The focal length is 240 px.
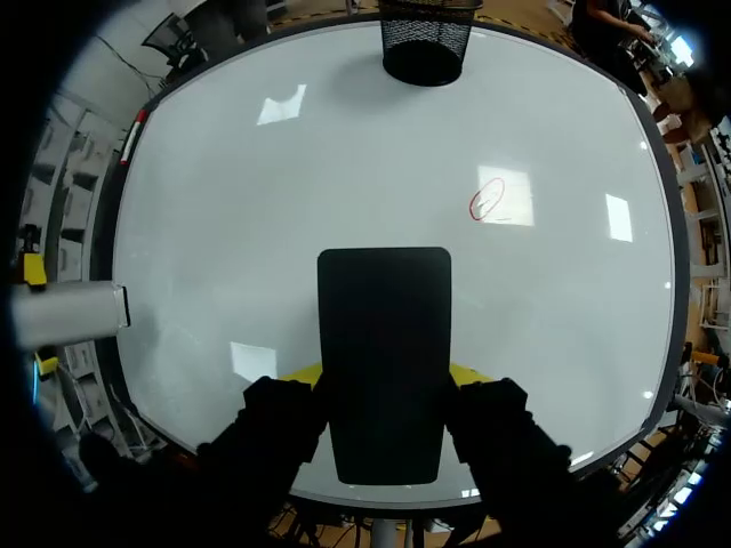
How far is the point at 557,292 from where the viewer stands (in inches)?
6.42

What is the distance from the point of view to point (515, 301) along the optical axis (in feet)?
0.546

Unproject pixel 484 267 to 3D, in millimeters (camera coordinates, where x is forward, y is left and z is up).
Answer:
(169, -79, 6)

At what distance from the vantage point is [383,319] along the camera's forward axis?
3.29 inches

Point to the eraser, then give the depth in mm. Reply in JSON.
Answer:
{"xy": [385, 321], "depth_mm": 84}

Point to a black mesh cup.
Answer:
(425, 47)

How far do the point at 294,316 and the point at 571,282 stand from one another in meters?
0.238

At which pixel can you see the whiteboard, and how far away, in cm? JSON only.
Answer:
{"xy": [287, 171], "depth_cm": 18.3}

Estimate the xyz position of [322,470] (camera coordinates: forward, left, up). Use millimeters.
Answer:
(175, 58, -195)

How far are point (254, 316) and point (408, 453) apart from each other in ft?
0.528

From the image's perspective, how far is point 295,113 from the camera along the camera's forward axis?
18.5 cm

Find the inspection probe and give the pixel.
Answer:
(69, 312)

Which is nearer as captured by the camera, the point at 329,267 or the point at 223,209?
the point at 329,267

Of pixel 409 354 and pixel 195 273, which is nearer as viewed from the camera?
pixel 409 354

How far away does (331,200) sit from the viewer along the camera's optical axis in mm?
179

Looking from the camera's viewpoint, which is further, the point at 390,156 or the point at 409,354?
the point at 390,156

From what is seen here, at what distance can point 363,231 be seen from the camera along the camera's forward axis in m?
0.177

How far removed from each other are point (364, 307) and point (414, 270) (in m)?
0.022

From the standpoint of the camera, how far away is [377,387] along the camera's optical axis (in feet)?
0.275

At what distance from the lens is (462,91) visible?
173 millimetres

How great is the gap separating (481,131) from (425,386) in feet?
0.666
